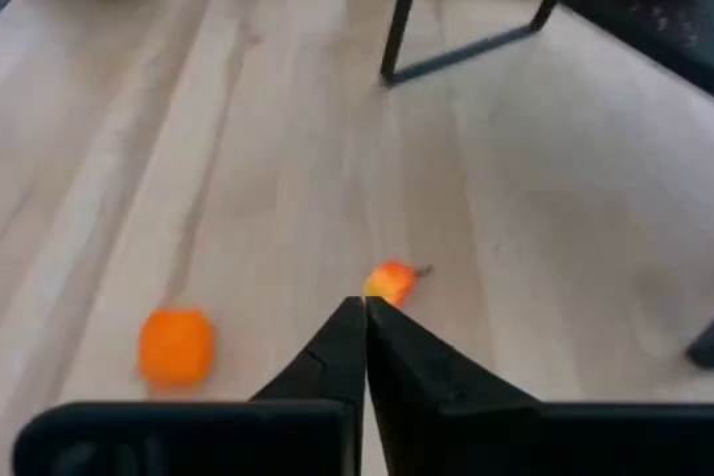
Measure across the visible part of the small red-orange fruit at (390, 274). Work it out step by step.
Real span ≈ 2.4 cm
Edge pixels: (379, 265), (412, 291)
Span in the image = sqrt((412 - 379)^2 + (291 - 265)^2) = 42 px
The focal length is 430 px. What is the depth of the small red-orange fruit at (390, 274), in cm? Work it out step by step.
Distance from the camera = focal length * real span / span in the image = 430 * 2.4 / 42 = 24.6 cm
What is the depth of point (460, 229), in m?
0.297
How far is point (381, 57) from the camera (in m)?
0.404
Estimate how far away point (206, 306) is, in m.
0.251
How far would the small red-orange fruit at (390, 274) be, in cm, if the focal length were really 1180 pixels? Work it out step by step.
Distance from the camera = focal length * real span / span in the image = 1180 * 2.4 / 42 = 67.4 cm
